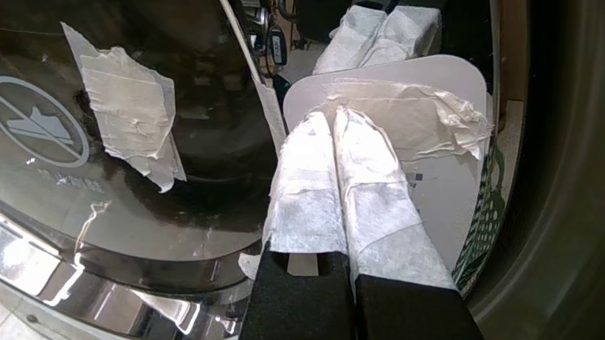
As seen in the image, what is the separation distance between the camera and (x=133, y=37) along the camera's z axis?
0.15 m

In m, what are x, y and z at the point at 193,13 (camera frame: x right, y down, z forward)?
(-0.033, -0.046, 0.137)

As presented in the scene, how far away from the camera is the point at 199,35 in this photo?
0.14 metres

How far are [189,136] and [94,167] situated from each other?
0.222 feet

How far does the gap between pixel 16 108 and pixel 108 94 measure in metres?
0.06

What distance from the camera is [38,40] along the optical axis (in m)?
0.16

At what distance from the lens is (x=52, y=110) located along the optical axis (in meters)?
0.19

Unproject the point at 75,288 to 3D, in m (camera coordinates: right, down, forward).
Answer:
(-0.173, 0.089, 0.359)

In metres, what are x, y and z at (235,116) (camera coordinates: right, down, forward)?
(-0.024, -0.019, 0.166)

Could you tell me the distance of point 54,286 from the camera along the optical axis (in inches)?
14.04

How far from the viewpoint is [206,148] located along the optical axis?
18.1 cm

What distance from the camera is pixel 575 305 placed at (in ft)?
0.63

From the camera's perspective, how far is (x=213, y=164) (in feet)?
0.62

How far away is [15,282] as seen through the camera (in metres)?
0.36
